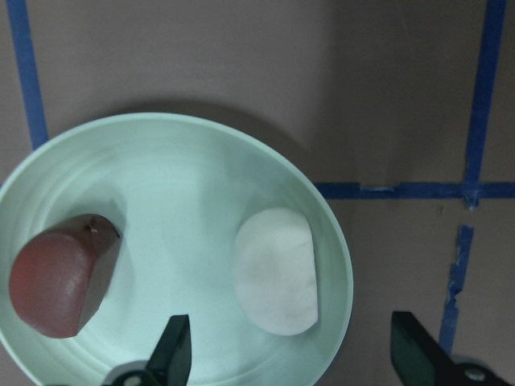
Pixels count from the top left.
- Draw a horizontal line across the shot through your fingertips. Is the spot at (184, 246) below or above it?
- Above.
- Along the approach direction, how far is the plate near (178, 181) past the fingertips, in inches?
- ~2.0 inches.
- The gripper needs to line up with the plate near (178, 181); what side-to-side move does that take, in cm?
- Left by 5.8 centimetres.
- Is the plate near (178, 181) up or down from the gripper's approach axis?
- Up.
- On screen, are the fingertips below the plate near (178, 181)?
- Yes.
